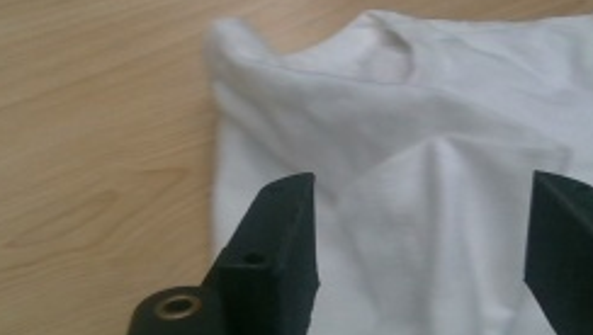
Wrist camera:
depth diff the surface at [448, 42] - the surface at [244, 88]: 4 cm.
line length the surface at [212, 134] to the surface at [448, 42]: 13 cm.
closer to viewer the surface at [212, 134] vs the surface at [207, 8]: The surface at [212, 134].
viewer distance to the surface at [137, 287]: 17 cm.
the surface at [168, 159] depth value: 21 cm.
the surface at [32, 49] distance to camera: 24 cm.
estimated 3D distance, the surface at [244, 88] to the surface at [168, 159]: 4 cm.
